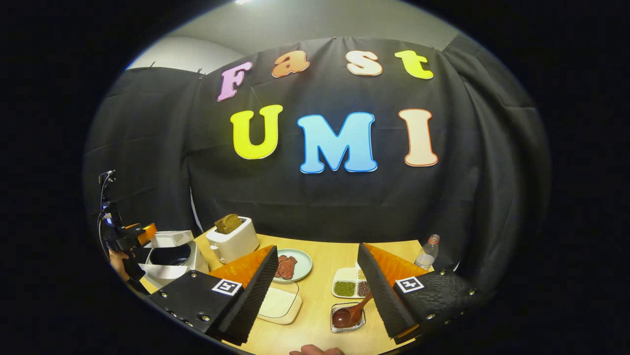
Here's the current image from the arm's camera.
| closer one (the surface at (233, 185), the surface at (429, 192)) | surface at (429, 192) |
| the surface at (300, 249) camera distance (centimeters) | 60.5 |
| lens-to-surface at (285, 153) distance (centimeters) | 69.8 |
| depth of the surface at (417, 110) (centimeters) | 54.1 |
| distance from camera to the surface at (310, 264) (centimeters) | 48.8 |
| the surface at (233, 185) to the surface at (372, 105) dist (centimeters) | 82.4 |
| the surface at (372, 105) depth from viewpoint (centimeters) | 59.4 |
